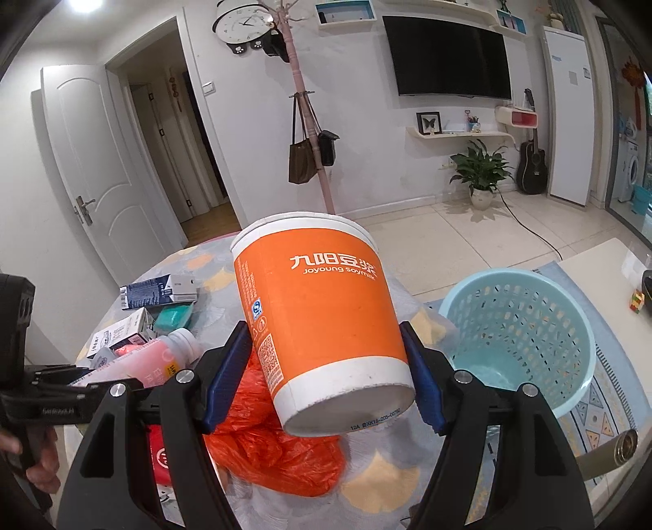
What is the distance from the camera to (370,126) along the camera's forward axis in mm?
1511

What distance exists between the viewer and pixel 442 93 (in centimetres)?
130.9

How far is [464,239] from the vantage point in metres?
1.435

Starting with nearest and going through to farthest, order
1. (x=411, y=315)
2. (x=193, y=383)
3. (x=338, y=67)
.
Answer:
(x=193, y=383)
(x=411, y=315)
(x=338, y=67)

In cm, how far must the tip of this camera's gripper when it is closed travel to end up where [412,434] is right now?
10.6

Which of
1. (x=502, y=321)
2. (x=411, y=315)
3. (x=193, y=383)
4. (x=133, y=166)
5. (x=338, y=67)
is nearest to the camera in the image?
(x=193, y=383)

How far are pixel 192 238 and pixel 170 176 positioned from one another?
0.994 meters

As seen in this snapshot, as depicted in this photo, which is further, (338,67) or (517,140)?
(517,140)

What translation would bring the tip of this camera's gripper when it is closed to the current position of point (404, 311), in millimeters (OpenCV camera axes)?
(74, 7, 100)

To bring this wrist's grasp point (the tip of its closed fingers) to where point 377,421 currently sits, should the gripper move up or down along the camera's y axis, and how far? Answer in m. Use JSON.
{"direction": "down", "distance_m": 0.029}

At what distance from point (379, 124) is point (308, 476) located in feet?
5.926

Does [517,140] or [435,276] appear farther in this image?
[517,140]

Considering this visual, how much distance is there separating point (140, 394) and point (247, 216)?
75.20 inches

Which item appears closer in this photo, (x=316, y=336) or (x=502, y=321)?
(x=316, y=336)

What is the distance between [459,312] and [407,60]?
65.57 inches

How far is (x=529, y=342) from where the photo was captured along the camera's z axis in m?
0.340

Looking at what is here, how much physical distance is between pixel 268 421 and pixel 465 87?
207.1 centimetres

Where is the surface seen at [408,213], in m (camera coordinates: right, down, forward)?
(0.627, -0.389, 1.811)

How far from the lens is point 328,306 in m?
0.087

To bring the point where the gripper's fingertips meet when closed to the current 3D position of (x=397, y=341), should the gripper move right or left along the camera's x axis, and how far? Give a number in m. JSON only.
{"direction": "right", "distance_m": 0.027}

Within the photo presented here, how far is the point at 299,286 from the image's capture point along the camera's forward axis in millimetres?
92

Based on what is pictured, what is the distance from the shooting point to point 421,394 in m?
0.077

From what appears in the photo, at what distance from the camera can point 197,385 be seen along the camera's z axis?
0.066 metres

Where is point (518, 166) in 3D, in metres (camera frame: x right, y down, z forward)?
(1.766, -0.907, 1.665)

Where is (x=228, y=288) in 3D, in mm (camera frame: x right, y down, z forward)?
(-134, 31, 326)

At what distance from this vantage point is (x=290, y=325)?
3.31 inches

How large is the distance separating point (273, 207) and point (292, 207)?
144 millimetres
